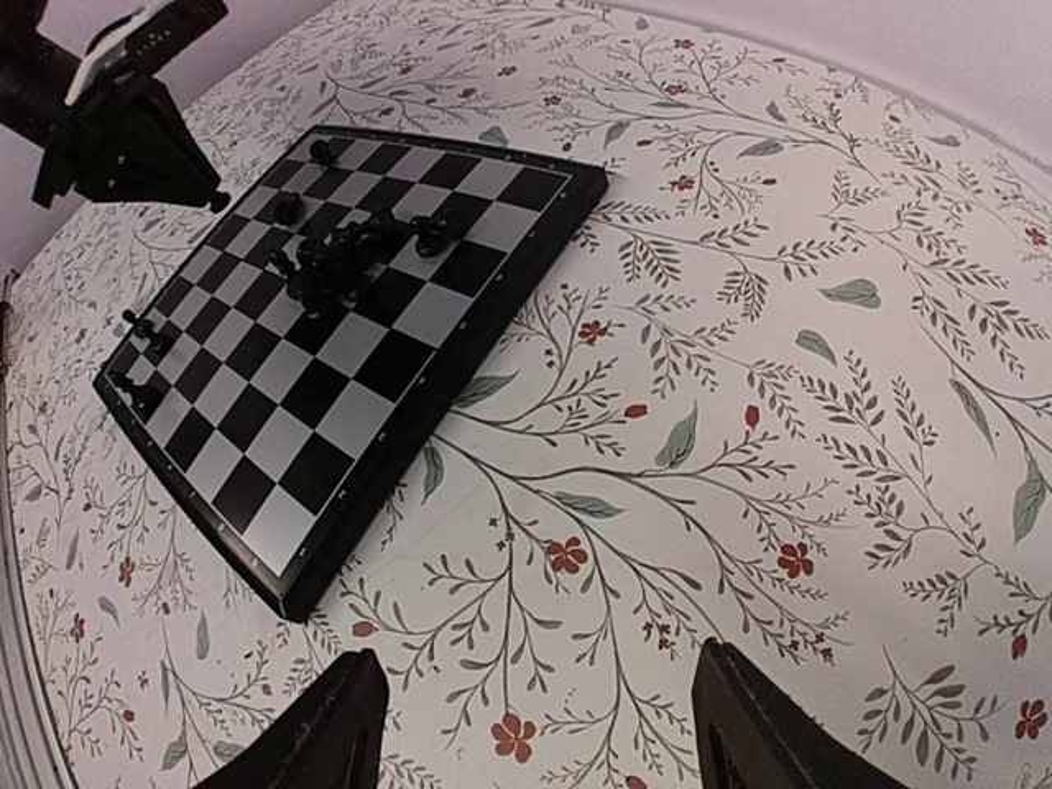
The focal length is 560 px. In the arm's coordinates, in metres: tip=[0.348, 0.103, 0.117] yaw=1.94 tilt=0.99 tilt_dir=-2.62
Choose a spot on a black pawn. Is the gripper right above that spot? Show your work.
Black pawn: at (143, 395)
Spot straight below the gripper: (604, 680)
Error right in the picture ≈ -0.268 m
Error up in the picture ≈ 0.149 m
Picture right, in the arm's axes = (cos(yaw), sin(yaw)) = (cos(1.94), sin(1.94)) = (-0.361, 0.933)
Picture up, in the arm's axes = (-sin(yaw), cos(yaw)) = (-0.933, -0.361)
Move = error right × picture right + error up × picture up = -0.268 × (-0.361, 0.933) + 0.149 × (-0.933, -0.361) = (-0.042, -0.304) m
Target = tip + move = (0.348, 0.103) + (-0.042, -0.304) = (0.306, -0.201) m
Length of the move = √((-0.042)² + (-0.304)²) = 0.307 m
Lined up (within 0.02 m)? 0.307 ≥ 0.02, so no
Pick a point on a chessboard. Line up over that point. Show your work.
Chessboard: at (283, 419)
Spot straight below the gripper: (604, 680)
Error right in the picture ≈ -0.149 m
Error up in the picture ≈ 0.121 m
Picture right, in the arm's axes = (cos(yaw), sin(yaw)) = (cos(1.94), sin(1.94)) = (-0.361, 0.933)
Picture up, in the arm's axes = (-sin(yaw), cos(yaw)) = (-0.933, -0.361)
Move = error right × picture right + error up × picture up = -0.149 × (-0.361, 0.933) + 0.121 × (-0.933, -0.361) = (-0.059, -0.183) m
Target = tip + move = (0.348, 0.103) + (-0.059, -0.183) = (0.289, -0.080) m
Length of the move = √((-0.059)² + (-0.183)²) = 0.192 m
Lined up before the move (within 0.02 m)? 0.192 ≥ 0.02, so no
